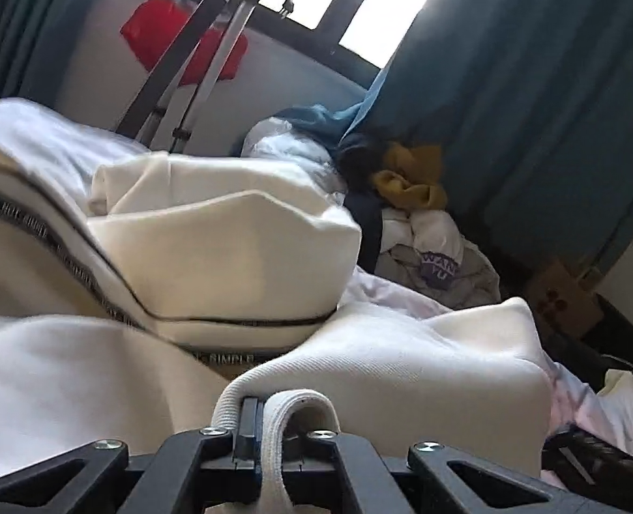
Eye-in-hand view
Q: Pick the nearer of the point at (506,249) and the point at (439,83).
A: point at (439,83)
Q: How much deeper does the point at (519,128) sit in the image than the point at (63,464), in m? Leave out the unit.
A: 1.61
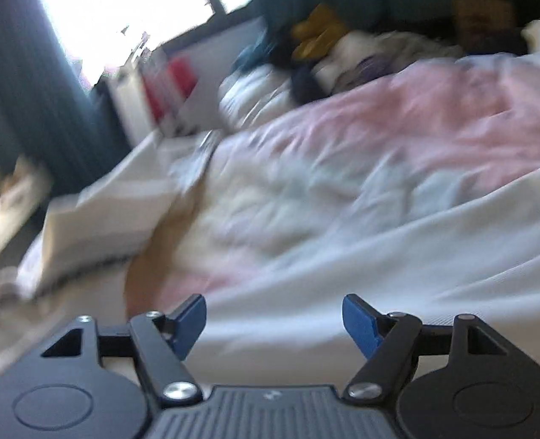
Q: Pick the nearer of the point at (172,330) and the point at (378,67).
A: point at (172,330)
